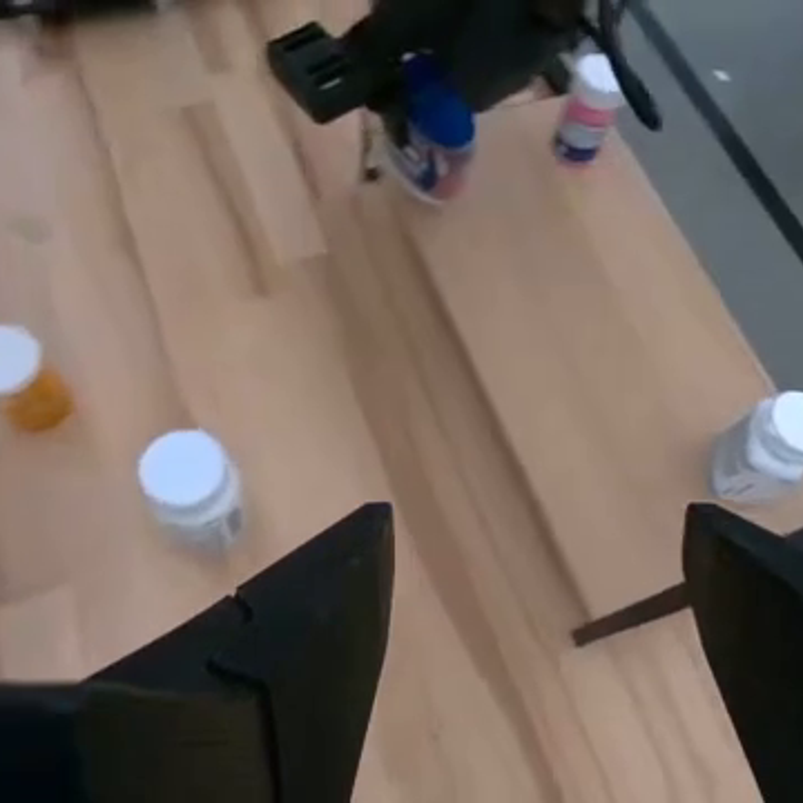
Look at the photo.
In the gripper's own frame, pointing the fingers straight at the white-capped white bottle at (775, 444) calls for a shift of 15.9 cm right and 11.0 cm down.
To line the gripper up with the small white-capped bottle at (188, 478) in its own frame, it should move 16.2 cm left and 11.2 cm down.
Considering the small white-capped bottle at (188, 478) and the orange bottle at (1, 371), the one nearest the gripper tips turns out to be the small white-capped bottle.
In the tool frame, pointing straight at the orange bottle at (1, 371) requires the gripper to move down.
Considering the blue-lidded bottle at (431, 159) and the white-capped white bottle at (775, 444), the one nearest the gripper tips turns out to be the white-capped white bottle.
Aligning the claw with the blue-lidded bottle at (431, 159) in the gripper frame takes 4.1 cm left and 4.0 cm up.
